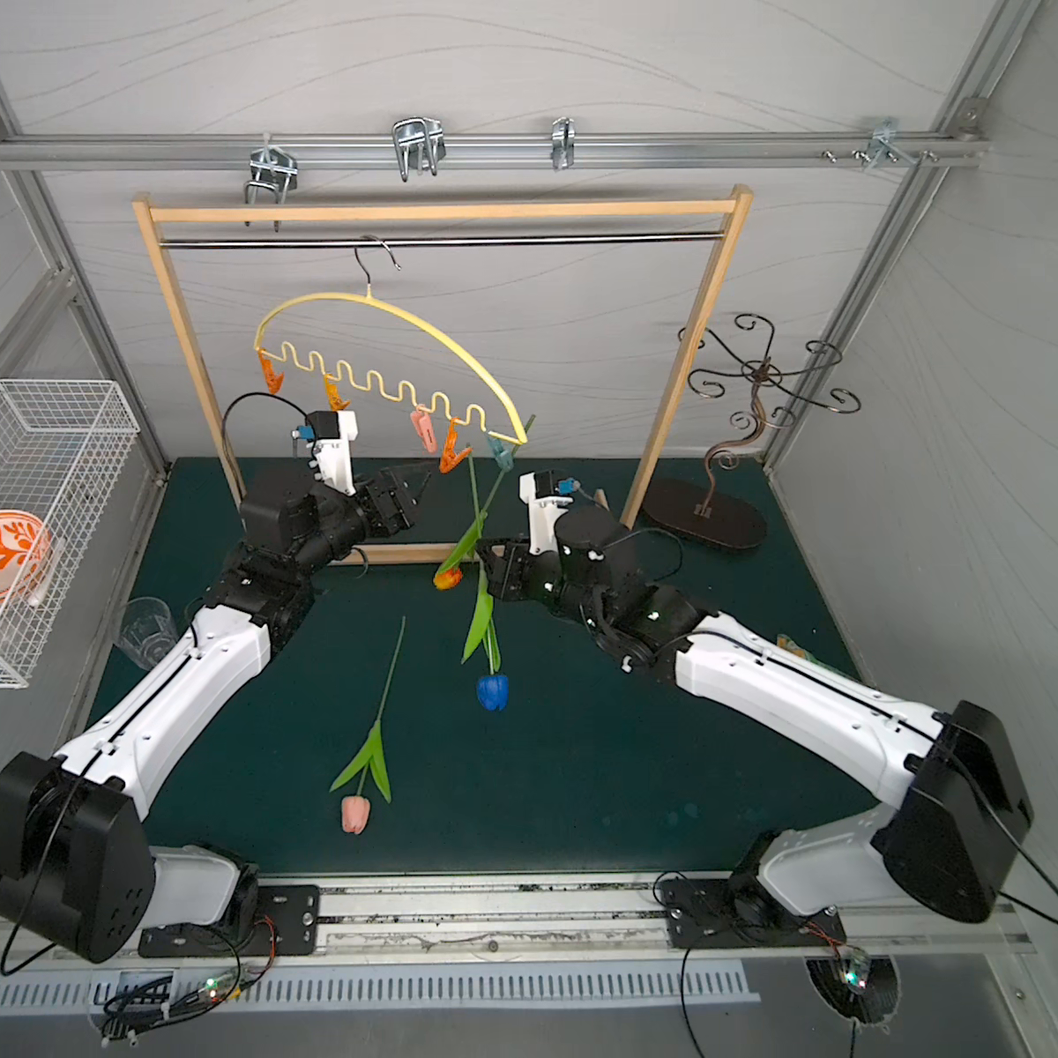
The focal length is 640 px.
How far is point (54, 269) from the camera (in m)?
0.940
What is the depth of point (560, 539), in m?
0.595
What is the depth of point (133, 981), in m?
0.733
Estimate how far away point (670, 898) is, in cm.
76.1
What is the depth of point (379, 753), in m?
0.875
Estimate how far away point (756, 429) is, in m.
0.978
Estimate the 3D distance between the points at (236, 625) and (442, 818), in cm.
43.6
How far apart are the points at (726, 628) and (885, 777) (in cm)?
15.2
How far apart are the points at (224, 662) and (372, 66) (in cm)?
72.1
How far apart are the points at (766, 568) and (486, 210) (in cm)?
79.5
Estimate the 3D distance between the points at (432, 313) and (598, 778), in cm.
63.2
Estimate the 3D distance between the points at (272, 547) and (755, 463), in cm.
103.8
